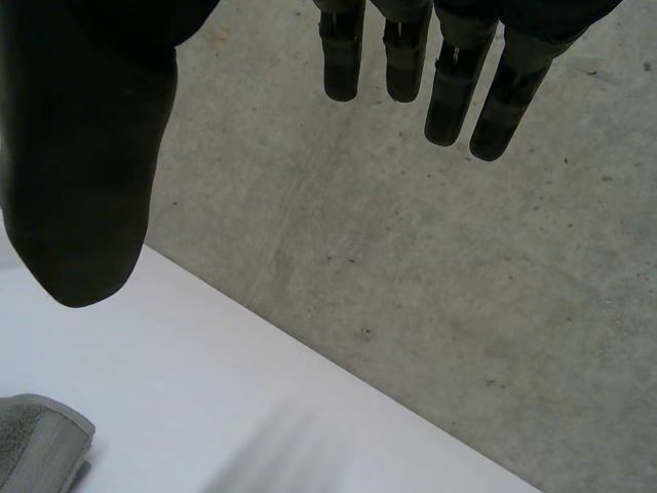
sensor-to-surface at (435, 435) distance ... 60.9 cm
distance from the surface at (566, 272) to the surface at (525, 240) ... 7.2 cm
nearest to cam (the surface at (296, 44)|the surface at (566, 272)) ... the surface at (566, 272)
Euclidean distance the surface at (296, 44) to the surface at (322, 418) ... 57.6 cm
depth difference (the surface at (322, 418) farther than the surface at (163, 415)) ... 12.9 cm
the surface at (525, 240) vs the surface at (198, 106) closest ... the surface at (525, 240)
